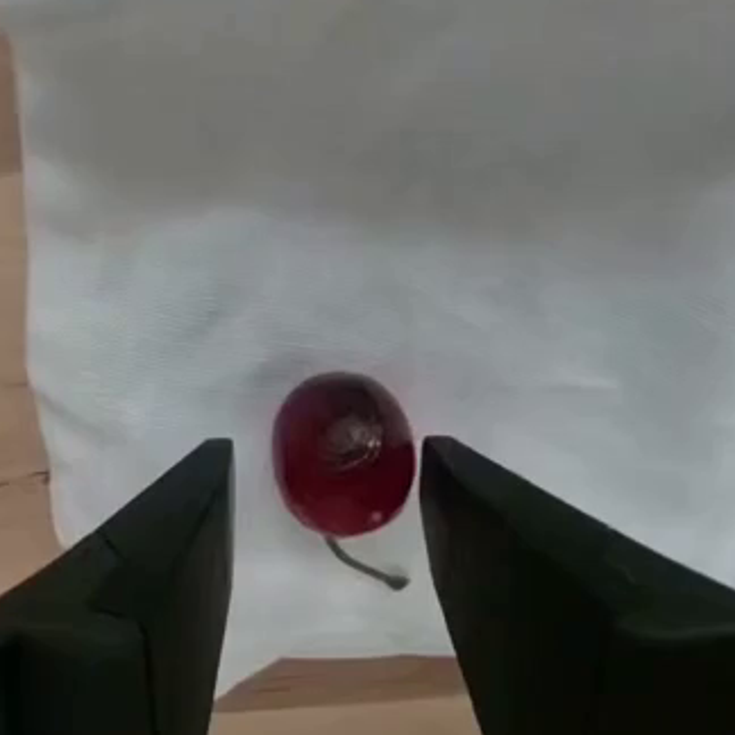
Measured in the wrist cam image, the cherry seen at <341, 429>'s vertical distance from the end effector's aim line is 4 mm up.
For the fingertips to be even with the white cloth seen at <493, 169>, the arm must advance 6 mm.
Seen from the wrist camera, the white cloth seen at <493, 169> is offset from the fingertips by 20 mm right.
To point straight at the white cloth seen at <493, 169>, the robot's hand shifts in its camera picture up.
